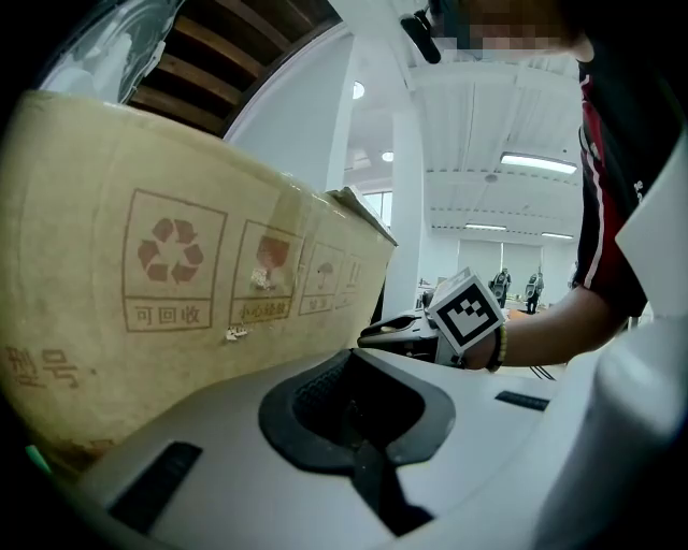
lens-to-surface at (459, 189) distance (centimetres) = 288.5
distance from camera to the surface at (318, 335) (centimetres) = 18.0
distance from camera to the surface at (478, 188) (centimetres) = 261.2
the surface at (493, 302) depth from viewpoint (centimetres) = 12.7
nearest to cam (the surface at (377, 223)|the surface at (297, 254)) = surface at (297, 254)
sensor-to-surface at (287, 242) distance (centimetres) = 11.6
